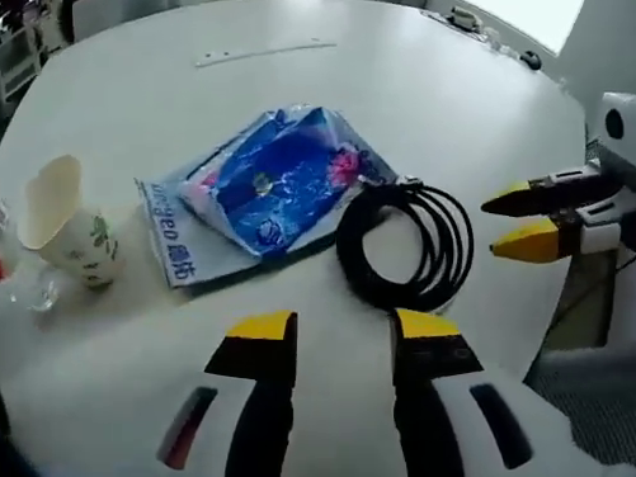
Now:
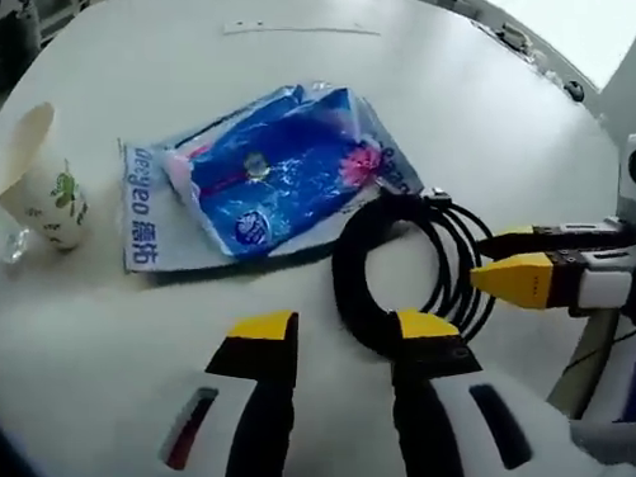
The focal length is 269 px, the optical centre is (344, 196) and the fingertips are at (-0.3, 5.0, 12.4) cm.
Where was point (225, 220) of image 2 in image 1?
[247, 229]
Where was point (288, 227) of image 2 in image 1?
[297, 227]
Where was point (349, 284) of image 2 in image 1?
[353, 264]
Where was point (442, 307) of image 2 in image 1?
[431, 270]
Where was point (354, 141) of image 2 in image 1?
[335, 149]
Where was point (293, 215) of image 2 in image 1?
[298, 216]
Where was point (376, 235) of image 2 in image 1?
[367, 221]
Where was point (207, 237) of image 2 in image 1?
[236, 246]
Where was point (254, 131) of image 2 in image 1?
[255, 155]
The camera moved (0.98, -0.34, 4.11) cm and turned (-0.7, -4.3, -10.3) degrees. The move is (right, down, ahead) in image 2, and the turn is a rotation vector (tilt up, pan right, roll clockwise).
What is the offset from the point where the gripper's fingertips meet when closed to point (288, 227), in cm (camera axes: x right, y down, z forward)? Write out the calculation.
In image 1: (297, 227)
Lens distortion: small
With the camera's turn undone = (297, 227) rotated by (0.7, 4.3, 10.3) degrees = (313, 216)
Disparity in x = 313 − 288 = 25 px
Pixels from centre = 313 − 344 = -31 px
Depth = (focal length × move right − pixels from centre × move ahead) / disparity = (269 × 0.98 − (-31) × 4.11) / 25 = (263.62 − (-127.41)) / 25 = 391.03 / 25 = 15.6 cm
Right of the camera = (x − centre x) × depth / focal length = (288 − 344) × 15.6 / 269 = -3.2 cm
Down from the camera = (y − centre y) × depth / focal length = (227 − 196) × 15.6 / 269 = 1.8 cm
Offset = (right, down, depth) − fingertips = (-3.2, 1.8, 15.6) − (-0.3, 5.0, 12.4) = (-2.9, -3.2, 3.2) cm
Between the fingers? no
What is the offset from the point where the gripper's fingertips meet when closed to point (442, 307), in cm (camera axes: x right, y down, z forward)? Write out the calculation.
In image 1: (431, 270)
Lens distortion: too large to triangulate
Depth ≈ 15.4 cm
Right of the camera ≈ 6.3 cm
Down from the camera ≈ 7.2 cm
Offset = (right, down, depth) − fingertips = (6.3, 7.2, 15.4) − (-0.3, 5.0, 12.4) = (6.6, 2.2, 3.0) cm
Between the fingers? no
